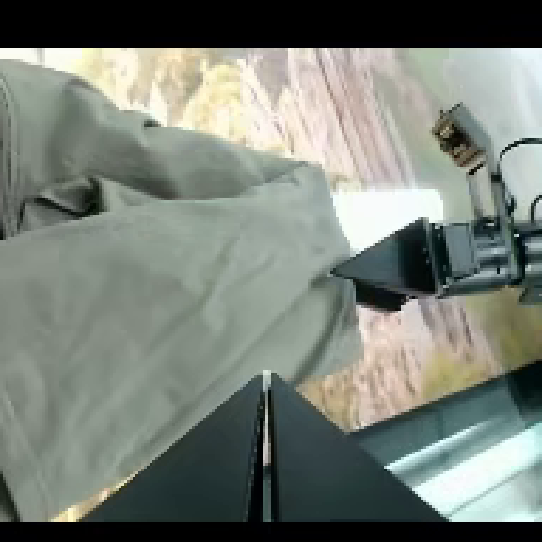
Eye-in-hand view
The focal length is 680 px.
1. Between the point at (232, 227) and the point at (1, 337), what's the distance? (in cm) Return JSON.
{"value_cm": 21.0}
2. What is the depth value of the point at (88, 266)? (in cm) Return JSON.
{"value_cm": 44.8}
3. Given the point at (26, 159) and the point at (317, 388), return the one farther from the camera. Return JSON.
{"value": "point at (317, 388)"}
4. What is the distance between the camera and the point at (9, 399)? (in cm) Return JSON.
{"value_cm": 39.0}
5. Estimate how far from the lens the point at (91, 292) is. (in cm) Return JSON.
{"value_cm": 44.6}
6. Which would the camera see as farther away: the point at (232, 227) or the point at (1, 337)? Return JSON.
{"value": "point at (232, 227)"}
